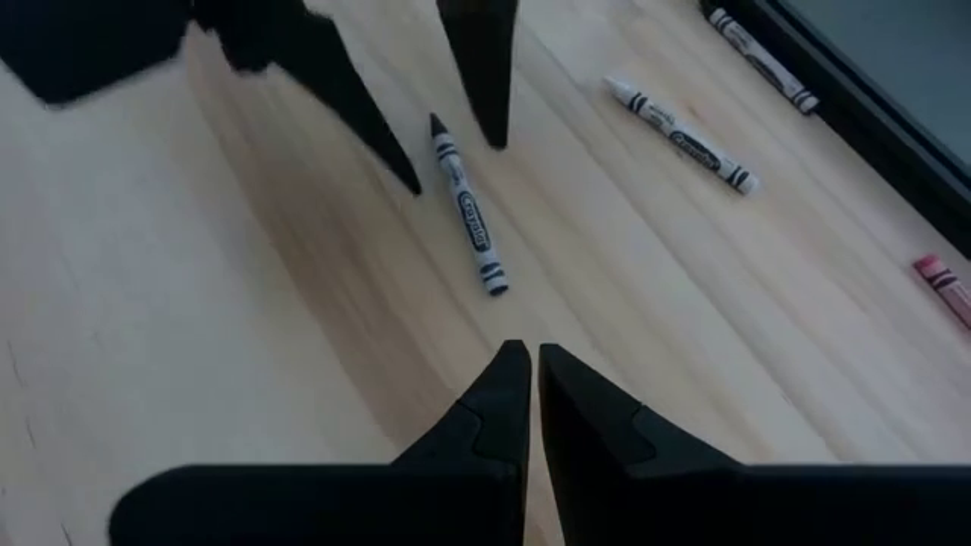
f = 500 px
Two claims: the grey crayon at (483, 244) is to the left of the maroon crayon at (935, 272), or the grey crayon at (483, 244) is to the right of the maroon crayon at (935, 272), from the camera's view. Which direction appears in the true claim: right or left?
left
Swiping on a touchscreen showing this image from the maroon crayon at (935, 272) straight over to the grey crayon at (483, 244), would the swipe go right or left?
left
